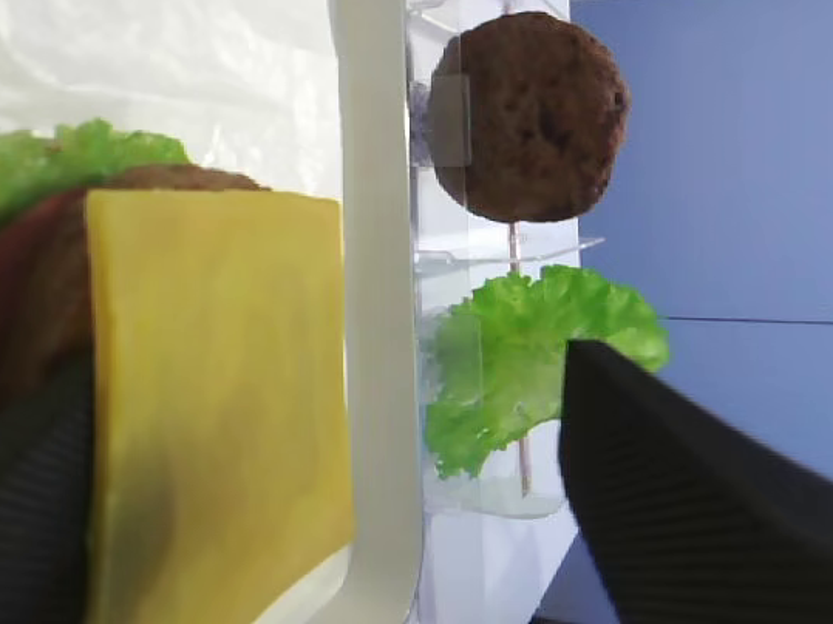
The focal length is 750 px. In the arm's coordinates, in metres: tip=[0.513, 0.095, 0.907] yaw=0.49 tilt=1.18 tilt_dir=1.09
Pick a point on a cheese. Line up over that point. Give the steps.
Cheese: at (217, 394)
Where the gripper would land: (205, 390)
Error right in the image ≈ 0.004 m
Error up in the image ≈ -0.001 m
Image right, in the arm's axes = (cos(yaw), sin(yaw)) = (cos(0.49), sin(0.49)) = (0.882, 0.471)
Image up, in the arm's axes = (-sin(yaw), cos(yaw)) = (-0.471, 0.882)
Move = error right × image right + error up × image up = 0.004 × (0.882, 0.471) + (-0.001) × (-0.471, 0.882) = (0.004, 0.001) m
Target = tip + move = (0.513, 0.095) + (0.004, 0.001) = (0.517, 0.096) m
Distance to move = √(0.004² + 0.001²) = 0.004 m
Lined up before moving (within 0.02 m)? 0.004 < 0.02, so yes
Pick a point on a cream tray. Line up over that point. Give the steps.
Cream tray: at (371, 192)
Where the gripper would land: (205, 390)
Error right in the image ≈ 0.139 m
Error up in the image ≈ 0.064 m
Image right, in the arm's axes = (cos(yaw), sin(yaw)) = (cos(0.49), sin(0.49)) = (0.882, 0.471)
Image up, in the arm's axes = (-sin(yaw), cos(yaw)) = (-0.471, 0.882)
Move = error right × image right + error up × image up = 0.139 × (0.882, 0.471) + 0.064 × (-0.471, 0.882) = (0.092, 0.122) m
Target = tip + move = (0.513, 0.095) + (0.092, 0.122) = (0.605, 0.217) m
Distance to move = √(0.092² + 0.122²) = 0.153 m
Lined up before moving (within 0.02 m)? 0.153 ≥ 0.02, so no
